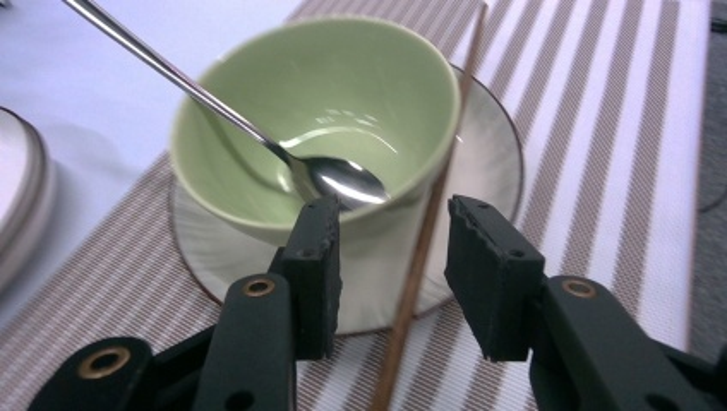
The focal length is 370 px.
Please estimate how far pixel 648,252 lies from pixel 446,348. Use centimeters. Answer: 11.0 cm.
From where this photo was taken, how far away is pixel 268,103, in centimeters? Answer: 20.1 cm.
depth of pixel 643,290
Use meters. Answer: 0.170 m.
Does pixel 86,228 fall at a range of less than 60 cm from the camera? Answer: Yes.
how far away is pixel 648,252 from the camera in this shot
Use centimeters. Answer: 17.9 cm.
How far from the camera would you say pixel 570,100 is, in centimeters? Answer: 23.5 cm.
